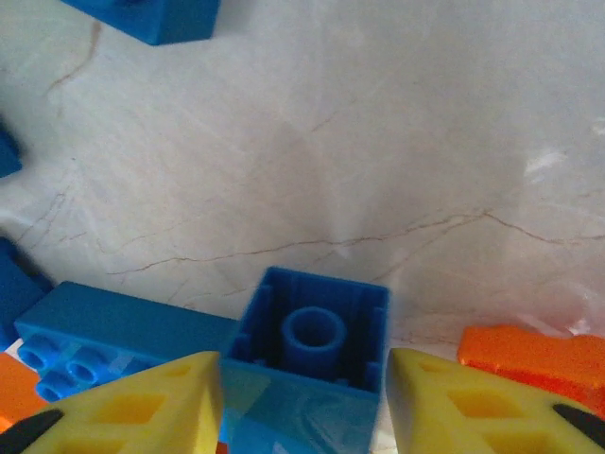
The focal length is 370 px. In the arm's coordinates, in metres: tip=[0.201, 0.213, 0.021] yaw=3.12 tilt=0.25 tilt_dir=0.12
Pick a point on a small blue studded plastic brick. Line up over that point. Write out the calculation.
Small blue studded plastic brick: at (303, 359)
Going straight down, the gripper lands at: (304, 368)
Gap right in the image ≈ 0.003 m
Gap up in the image ≈ 0.013 m
Image right, in the arm's axes = (cos(yaw), sin(yaw)) = (cos(3.12), sin(3.12)) = (-1.000, 0.022)
Image up, in the arm's axes = (-sin(yaw), cos(yaw)) = (-0.022, -1.000)
Move = gap right × image right + gap up × image up = 0.003 × (-1.000, 0.022) + 0.013 × (-0.022, -1.000) = (-0.003, -0.013) m
Goal = tip + move = (0.201, 0.213) + (-0.003, -0.013) = (0.198, 0.200) m
Length of the move = √((-0.003)² + (-0.013)²) = 0.013 m
Already lined up (within 0.02 m)? 0.013 < 0.02, so yes
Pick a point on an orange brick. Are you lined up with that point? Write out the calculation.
Orange brick: at (561, 366)
Going straight down, the gripper lands at: (304, 368)
Gap right in the image ≈ 0.056 m
Gap up in the image ≈ 0.011 m
Image right, in the arm's axes = (cos(yaw), sin(yaw)) = (cos(3.12), sin(3.12)) = (-1.000, 0.022)
Image up, in the arm's axes = (-sin(yaw), cos(yaw)) = (-0.022, -1.000)
Move = gap right × image right + gap up × image up = 0.056 × (-1.000, 0.022) + 0.011 × (-0.022, -1.000) = (-0.056, -0.010) m
Goal = tip + move = (0.201, 0.213) + (-0.056, -0.010) = (0.145, 0.203) m
Length of the move = √((-0.056)² + (-0.010)²) = 0.057 m
Lined up (within 0.02 m)? 0.057 ≥ 0.02, so no
